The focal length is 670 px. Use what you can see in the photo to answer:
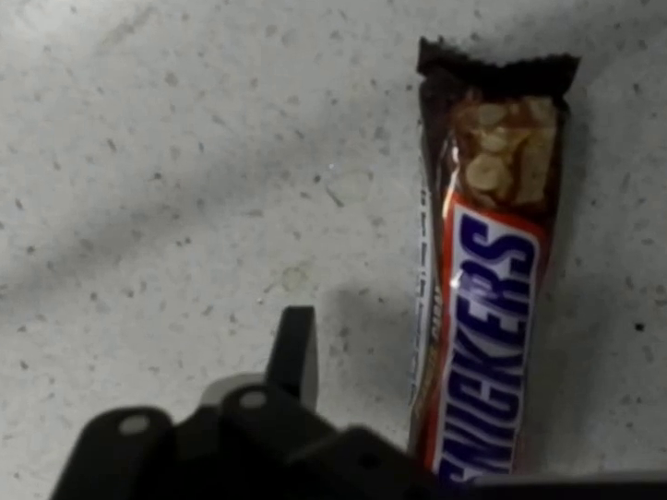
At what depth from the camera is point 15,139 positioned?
172mm

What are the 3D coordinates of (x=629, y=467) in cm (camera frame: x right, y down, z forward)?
(8.3, 6.1, 18.4)

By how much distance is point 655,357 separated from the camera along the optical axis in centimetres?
17.3

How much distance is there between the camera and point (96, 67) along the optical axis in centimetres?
16.4

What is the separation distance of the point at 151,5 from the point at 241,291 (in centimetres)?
7.3

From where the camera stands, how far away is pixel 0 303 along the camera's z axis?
0.187 m

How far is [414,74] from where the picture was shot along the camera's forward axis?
0.515 ft

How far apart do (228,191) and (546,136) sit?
3.09 inches

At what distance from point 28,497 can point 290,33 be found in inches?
6.17

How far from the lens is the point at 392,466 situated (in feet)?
0.289

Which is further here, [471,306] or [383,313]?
[383,313]

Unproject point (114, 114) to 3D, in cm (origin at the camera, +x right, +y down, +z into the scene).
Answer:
(-5.3, -3.3, 16.7)

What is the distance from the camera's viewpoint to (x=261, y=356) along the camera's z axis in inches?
7.26

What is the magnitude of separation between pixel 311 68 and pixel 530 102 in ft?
0.173

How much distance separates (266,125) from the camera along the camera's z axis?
164 millimetres

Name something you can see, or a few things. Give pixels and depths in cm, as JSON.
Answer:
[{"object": "snack packet", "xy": [489, 279], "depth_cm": 14.6}]

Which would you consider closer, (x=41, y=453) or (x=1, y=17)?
(x=1, y=17)

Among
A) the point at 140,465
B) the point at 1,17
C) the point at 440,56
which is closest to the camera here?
the point at 140,465
